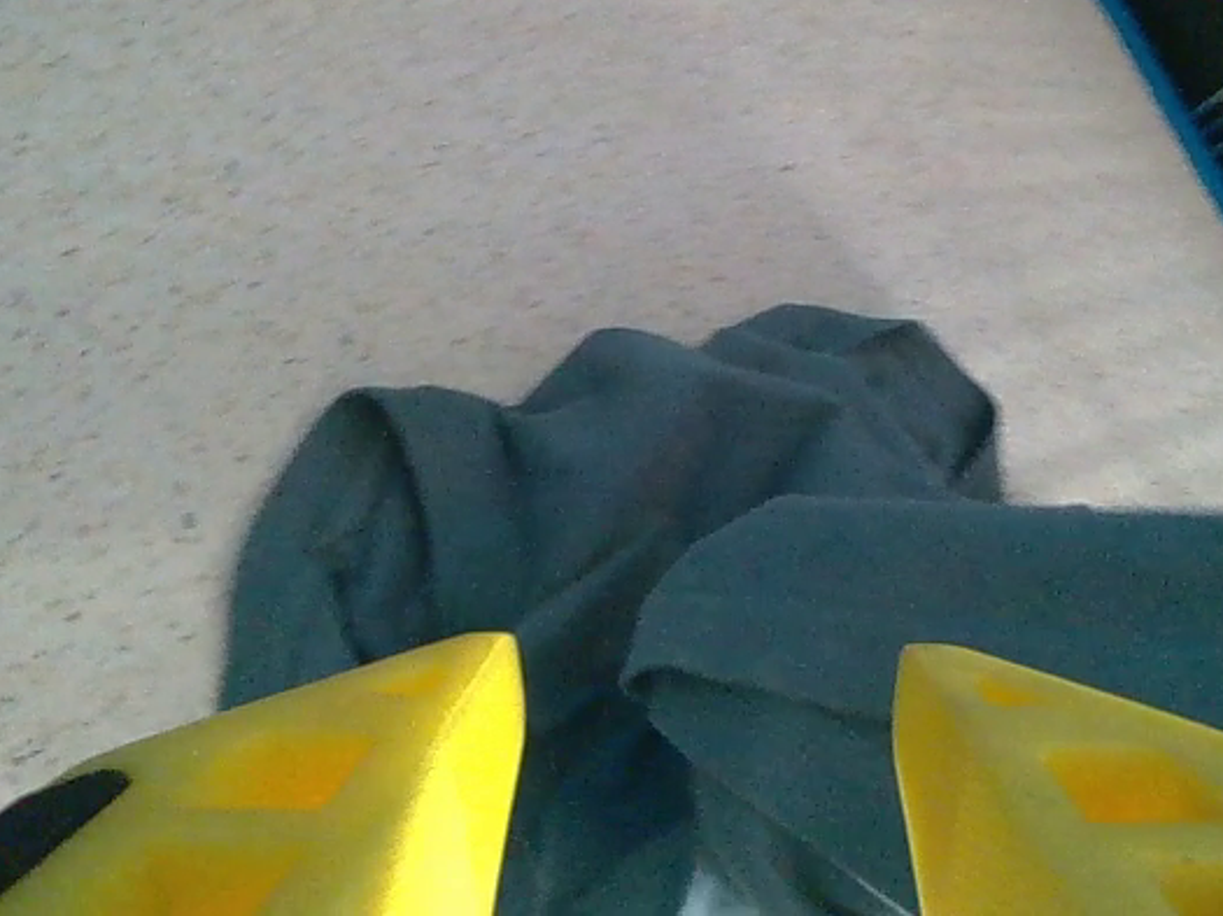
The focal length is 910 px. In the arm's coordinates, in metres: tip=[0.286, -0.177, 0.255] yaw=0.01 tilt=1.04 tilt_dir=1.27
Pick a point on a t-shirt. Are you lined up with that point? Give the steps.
T-shirt: at (648, 474)
Going straight down, the gripper lands at: (353, 785)
Gap right in the picture ≈ 0.068 m
Gap up in the picture ≈ 0.093 m
Picture right, in the arm's axes = (cos(yaw), sin(yaw)) = (cos(0.01), sin(0.01)) = (1.000, 0.010)
Picture up, in the arm's axes = (-sin(yaw), cos(yaw)) = (-0.010, 1.000)
Move = gap right × picture right + gap up × picture up = 0.068 × (1.000, 0.010) + 0.093 × (-0.010, 1.000) = (0.067, 0.094) m
Goal = tip + move = (0.286, -0.177) + (0.067, 0.094) = (0.353, -0.083) m
Length of the move = √(0.067² + 0.094²) = 0.115 m
Lined up (within 0.02 m)? 0.115 ≥ 0.02, so no
